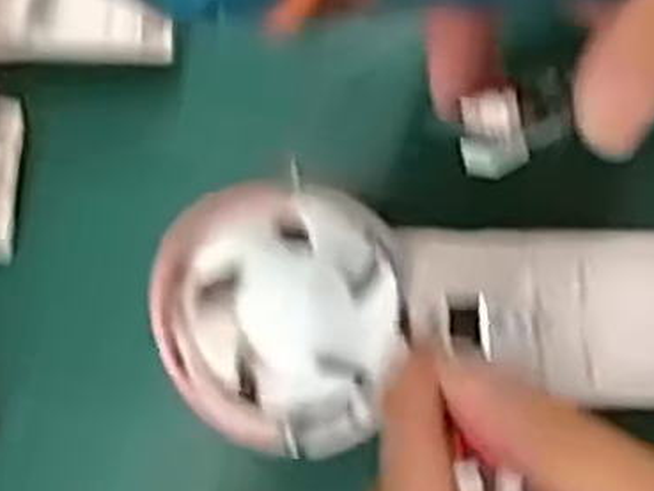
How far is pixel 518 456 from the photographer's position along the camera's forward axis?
0.225 m

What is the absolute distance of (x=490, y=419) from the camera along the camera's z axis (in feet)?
0.756

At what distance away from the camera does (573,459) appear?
224mm

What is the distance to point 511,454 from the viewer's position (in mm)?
225

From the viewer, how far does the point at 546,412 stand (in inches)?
9.17

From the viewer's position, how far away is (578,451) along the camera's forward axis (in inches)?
8.89

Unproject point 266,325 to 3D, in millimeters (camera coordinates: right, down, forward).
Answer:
(-14, 18, 244)

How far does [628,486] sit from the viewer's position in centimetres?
22.0

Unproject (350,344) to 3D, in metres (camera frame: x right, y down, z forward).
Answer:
(0.006, 0.023, 0.245)

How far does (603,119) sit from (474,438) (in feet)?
0.241

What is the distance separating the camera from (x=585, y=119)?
214 mm

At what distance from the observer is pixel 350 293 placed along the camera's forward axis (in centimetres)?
24.9

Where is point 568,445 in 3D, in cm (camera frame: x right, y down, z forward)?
(5.2, 4.3, 22.7)
